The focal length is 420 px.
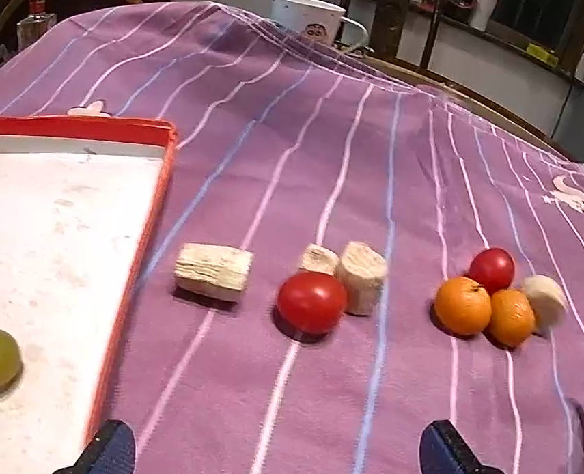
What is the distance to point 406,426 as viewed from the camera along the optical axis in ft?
0.571

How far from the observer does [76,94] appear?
36.8 cm

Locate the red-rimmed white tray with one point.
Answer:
(135,252)

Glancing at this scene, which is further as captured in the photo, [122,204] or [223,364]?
[122,204]

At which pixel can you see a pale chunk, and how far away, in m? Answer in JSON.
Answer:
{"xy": [213, 272], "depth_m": 0.198}

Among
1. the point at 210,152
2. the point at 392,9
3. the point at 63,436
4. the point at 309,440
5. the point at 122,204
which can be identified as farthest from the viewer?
the point at 392,9

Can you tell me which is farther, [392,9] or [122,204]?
[392,9]

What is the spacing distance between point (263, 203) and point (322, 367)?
12.8 centimetres

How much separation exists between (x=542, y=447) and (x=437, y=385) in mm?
73

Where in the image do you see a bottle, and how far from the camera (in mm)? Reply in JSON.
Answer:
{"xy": [35, 19], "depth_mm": 499}

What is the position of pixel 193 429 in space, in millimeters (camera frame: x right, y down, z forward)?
(-40, 77, 153)

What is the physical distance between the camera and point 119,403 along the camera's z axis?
154 mm

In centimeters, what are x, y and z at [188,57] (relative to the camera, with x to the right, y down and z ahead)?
(-11.9, -21.8, 46.1)

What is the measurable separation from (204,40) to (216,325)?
1.434 feet

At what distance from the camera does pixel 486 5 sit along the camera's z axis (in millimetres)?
1429

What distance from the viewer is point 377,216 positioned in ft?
0.987

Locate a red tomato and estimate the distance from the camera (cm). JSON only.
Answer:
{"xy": [311, 301], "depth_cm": 19.5}

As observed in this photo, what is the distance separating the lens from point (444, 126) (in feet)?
1.654

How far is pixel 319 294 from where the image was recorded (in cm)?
19.6

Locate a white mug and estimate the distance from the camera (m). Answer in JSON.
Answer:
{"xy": [309, 19], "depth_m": 0.519}

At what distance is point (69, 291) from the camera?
0.193 metres

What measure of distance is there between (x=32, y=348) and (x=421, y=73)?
99.6cm
